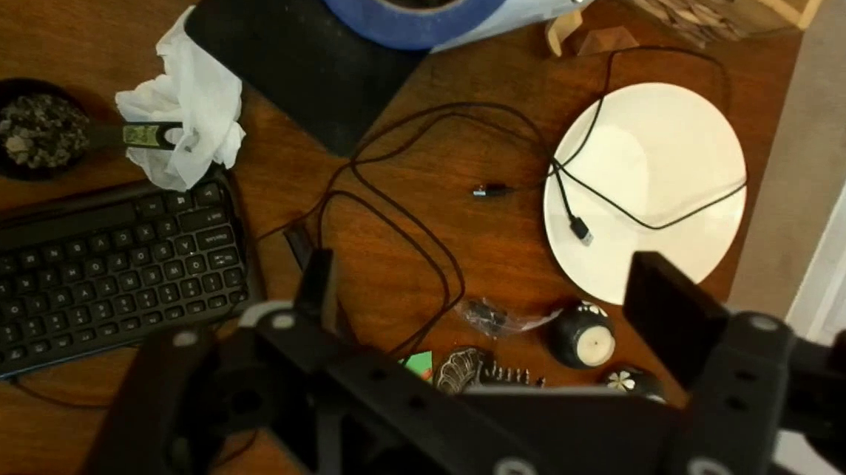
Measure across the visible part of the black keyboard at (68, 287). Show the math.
Real size ≈ 13.3 cm
Edges: (48, 203), (84, 353)
Size in pixels = √((84 − 48)² + (353 − 203)²) = 154 px
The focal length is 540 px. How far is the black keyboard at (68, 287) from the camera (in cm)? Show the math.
Depth = focal length × real size ÷ size in pixels = 540 × 13.3 ÷ 154 = 46.6 cm
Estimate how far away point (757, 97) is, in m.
0.57
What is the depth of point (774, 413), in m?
0.08
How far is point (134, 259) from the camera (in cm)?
47.1
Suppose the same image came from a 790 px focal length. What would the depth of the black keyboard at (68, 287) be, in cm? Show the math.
Depth = focal length × real size ÷ size in pixels = 790 × 13.3 ÷ 154 = 68.2 cm
